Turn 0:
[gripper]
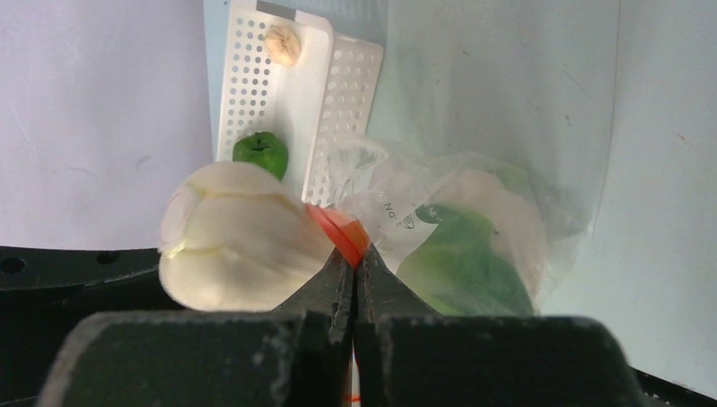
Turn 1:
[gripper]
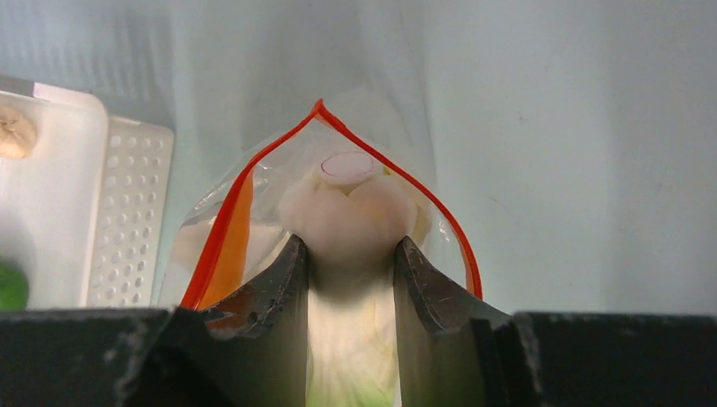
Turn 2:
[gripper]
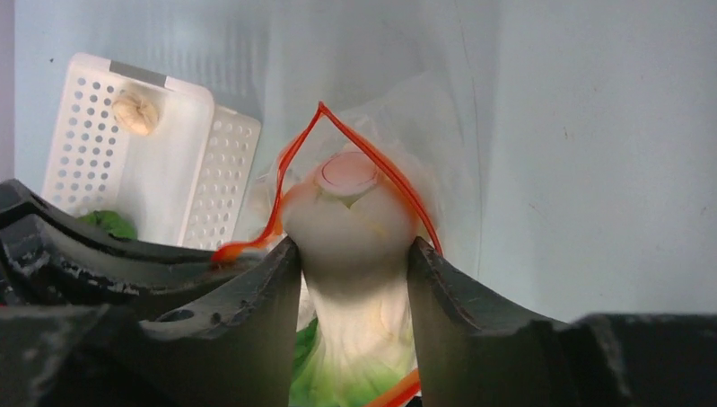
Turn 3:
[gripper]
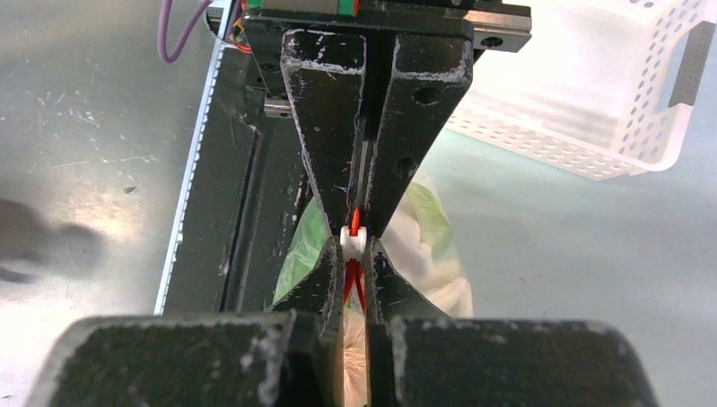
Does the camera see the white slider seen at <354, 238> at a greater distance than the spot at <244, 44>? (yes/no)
no

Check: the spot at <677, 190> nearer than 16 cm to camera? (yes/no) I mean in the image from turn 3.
no

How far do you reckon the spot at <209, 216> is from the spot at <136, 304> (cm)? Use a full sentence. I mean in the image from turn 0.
The straight-line distance between the spot at <209, 216> and the spot at <136, 304> is 8.6 cm.

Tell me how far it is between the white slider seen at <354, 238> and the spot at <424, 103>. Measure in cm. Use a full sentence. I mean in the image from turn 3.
The distance of the white slider seen at <354, 238> from the spot at <424, 103> is about 5.4 cm.

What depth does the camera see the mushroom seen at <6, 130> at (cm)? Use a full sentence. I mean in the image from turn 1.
The mushroom seen at <6, 130> has a depth from the camera of 33.7 cm.

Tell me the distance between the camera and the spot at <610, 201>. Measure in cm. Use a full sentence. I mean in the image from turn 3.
The spot at <610, 201> is at a depth of 38.7 cm.

